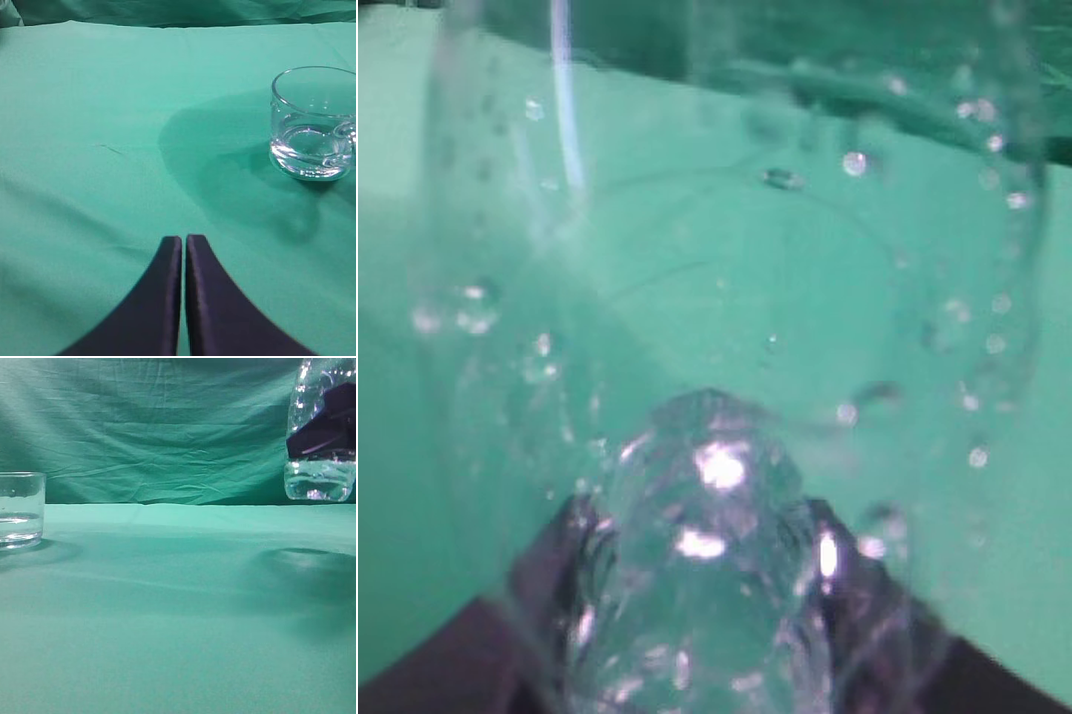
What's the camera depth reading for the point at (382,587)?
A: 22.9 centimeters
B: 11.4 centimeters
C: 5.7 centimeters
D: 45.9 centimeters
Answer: A: 22.9 centimeters
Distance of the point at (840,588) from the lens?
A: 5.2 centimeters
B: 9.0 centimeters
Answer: B: 9.0 centimeters
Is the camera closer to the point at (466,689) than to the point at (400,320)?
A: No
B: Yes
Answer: B: Yes
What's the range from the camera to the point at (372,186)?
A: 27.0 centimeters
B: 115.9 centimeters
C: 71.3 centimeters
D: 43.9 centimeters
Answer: D: 43.9 centimeters
